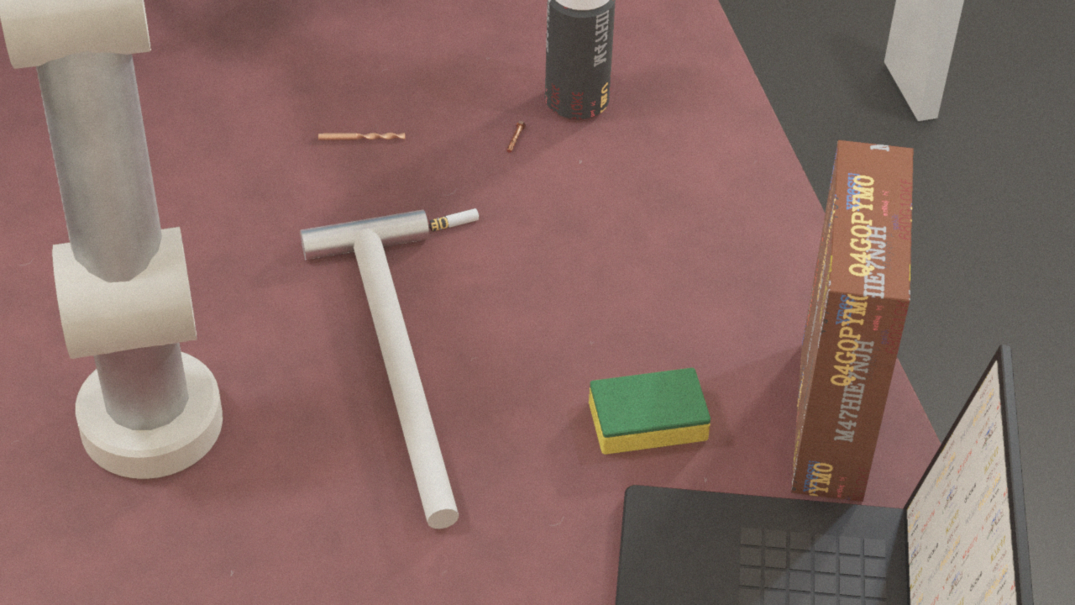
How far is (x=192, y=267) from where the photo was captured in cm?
171.6

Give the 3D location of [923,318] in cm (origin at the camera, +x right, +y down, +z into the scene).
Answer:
(58.3, 2.5, 296.1)

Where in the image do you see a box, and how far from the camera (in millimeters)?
(853, 319), 1404 millimeters

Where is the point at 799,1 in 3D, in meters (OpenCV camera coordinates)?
(0.465, -0.533, 3.471)

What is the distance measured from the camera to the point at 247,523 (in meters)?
1.531

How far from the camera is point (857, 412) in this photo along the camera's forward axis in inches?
58.18

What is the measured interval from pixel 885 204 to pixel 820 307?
9.1 centimetres

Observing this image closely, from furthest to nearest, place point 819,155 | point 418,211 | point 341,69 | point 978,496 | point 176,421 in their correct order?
point 819,155
point 341,69
point 418,211
point 176,421
point 978,496

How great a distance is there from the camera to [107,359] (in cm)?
149.1

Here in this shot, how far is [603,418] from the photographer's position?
1573mm

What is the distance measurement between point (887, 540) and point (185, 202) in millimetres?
697

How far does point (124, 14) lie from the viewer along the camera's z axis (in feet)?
4.359

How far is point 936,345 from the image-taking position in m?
2.925

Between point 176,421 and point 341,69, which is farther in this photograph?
point 341,69

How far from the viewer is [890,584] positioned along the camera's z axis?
1489 mm

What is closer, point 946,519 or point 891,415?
point 946,519

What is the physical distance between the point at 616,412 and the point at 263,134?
0.479 meters

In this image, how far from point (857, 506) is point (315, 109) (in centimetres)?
65.8
